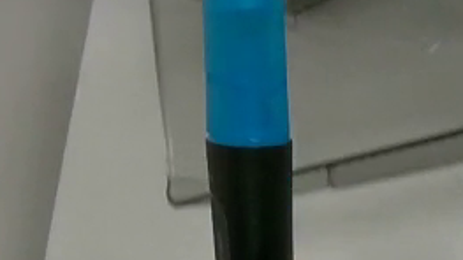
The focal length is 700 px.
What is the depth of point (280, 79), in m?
0.140
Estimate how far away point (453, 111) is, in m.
0.327
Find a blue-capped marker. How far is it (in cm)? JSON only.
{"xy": [245, 11], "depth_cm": 13.5}
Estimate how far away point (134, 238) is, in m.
0.484
